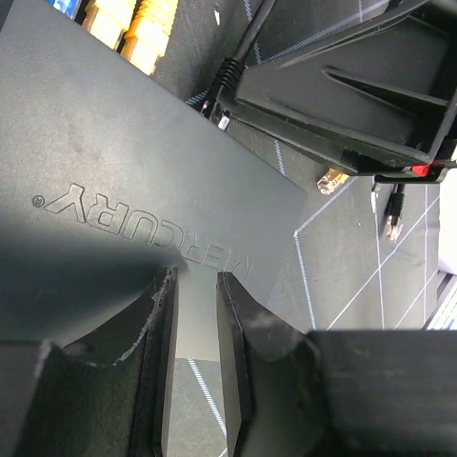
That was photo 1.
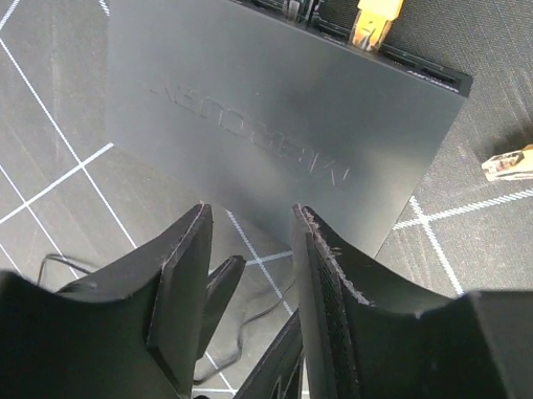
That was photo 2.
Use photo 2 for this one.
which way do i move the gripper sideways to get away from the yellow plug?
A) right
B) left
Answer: B)
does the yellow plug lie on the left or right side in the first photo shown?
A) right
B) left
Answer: B)
